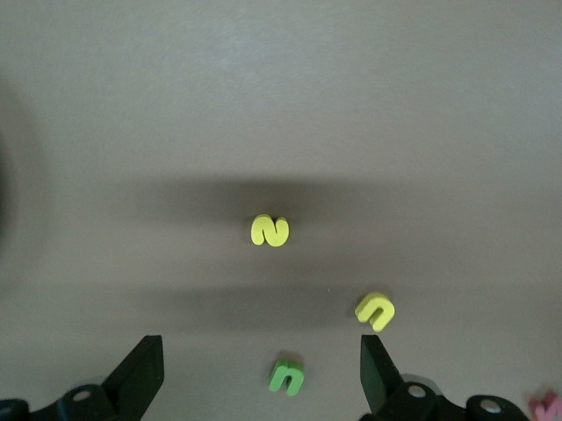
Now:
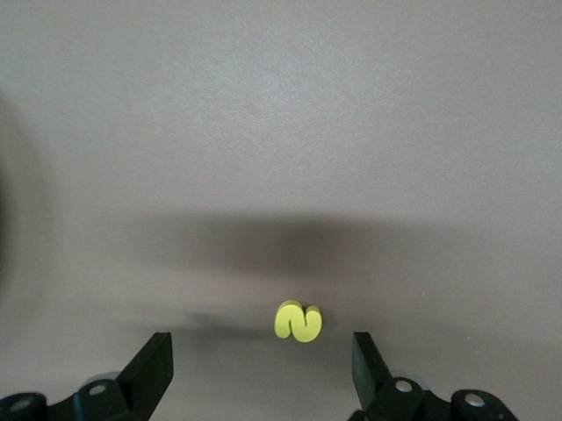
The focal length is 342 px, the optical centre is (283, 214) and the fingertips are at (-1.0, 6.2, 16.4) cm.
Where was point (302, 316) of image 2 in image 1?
[273, 225]
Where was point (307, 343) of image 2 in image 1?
[279, 247]
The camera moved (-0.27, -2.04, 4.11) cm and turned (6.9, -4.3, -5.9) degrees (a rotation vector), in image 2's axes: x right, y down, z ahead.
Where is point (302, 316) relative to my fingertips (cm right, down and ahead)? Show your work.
Same point in image 1: (273, 225)
Lens distortion: small
Corrected for the turn = (273, 225) rotated by (-6.9, 4.3, 5.9) degrees = (295, 267)
Disparity in y = 267 − 316 = -49 px
Pixels from centre = 267 − 214 = 53 px
Depth = (focal length × move down − pixels from centre × move ahead) / disparity = (342 × (-2.04) − 53 × 4.11) / (-49) = (-697.68 − 217.83) / (-49) = -915.51 / (-49) = 18.7 cm
Right of the camera = (x − centre x) × depth / focal length = (302 − 283) × 18.7 / 342 = 1.0 cm
Down from the camera = (y − centre y) × depth / focal length = (316 − 214) × 18.7 / 342 = 5.6 cm
From the fingertips = (right, down, depth) − fingertips = (1.0, 5.6, 18.7) − (-1.0, 6.2, 16.4) = (2.0, -0.6, 2.3) cm
Would the fingertips close on that exact spot? no
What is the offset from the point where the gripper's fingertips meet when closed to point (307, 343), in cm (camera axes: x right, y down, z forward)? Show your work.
Same point in image 1: (279, 247)
Lens distortion: small
Corrected for the turn = (279, 247) rotated by (-6.9, 4.3, 5.9) degrees = (299, 290)
Disparity in y = 290 − 343 = -53 px
Pixels from centre = 290 − 214 = 76 px
Depth = (focal length × move down − pixels from centre × move ahead) / disparity = (342 × (-2.04) − 76 × 4.11) / (-53) = (-697.68 − 312.36) / (-53) = -1010.04 / (-53) = 19.1 cm
Right of the camera = (x − centre x) × depth / focal length = (307 − 283) × 19.1 / 342 = 1.3 cm
Down from the camera = (y − centre y) × depth / focal length = (343 − 214) × 19.1 / 342 = 7.2 cm
From the fingertips = (right, down, depth) − fingertips = (1.3, 7.2, 19.1) − (-1.0, 6.2, 16.4) = (2.3, 1.0, 2.7) cm
Would the fingertips close on that exact spot? no
